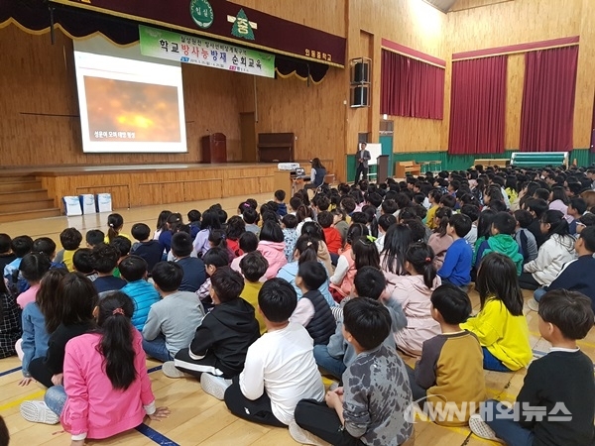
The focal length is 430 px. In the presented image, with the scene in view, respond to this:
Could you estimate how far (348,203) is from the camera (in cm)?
452

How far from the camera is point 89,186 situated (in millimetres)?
7234

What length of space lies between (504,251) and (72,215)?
21.0 feet

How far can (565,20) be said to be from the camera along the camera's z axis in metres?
12.6

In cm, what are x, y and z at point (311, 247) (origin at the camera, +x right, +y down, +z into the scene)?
(9, 15, 265)

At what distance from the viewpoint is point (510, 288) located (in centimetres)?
207

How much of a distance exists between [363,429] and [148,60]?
10213mm

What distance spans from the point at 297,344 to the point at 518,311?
116cm

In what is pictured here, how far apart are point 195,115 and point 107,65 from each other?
3456mm

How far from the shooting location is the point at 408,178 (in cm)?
739

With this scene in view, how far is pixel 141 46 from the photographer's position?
24.7 ft

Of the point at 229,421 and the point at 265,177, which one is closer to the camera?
the point at 229,421

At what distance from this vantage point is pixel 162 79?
10242 millimetres

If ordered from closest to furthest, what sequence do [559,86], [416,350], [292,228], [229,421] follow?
[229,421] → [416,350] → [292,228] → [559,86]

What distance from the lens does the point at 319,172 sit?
9.02 m

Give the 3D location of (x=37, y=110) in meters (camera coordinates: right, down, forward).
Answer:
(-5.58, -2.41, 9.14)

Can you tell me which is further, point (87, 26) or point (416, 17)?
point (416, 17)

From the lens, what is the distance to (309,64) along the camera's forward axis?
1102cm

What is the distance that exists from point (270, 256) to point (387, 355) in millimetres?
1727

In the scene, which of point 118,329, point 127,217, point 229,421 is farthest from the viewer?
point 127,217

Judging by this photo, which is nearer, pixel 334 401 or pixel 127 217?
pixel 334 401

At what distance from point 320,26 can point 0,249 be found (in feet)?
31.4

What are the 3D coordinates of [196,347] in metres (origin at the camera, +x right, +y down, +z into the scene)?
(-0.49, 0.60, 2.06)
